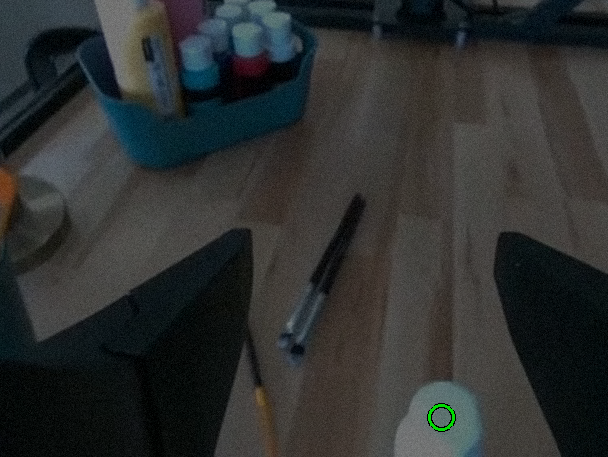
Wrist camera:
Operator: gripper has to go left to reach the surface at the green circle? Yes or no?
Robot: No.
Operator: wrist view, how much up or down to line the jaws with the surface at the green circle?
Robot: 9.5 cm down.
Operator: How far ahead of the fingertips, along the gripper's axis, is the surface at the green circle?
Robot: About 5.2 cm.
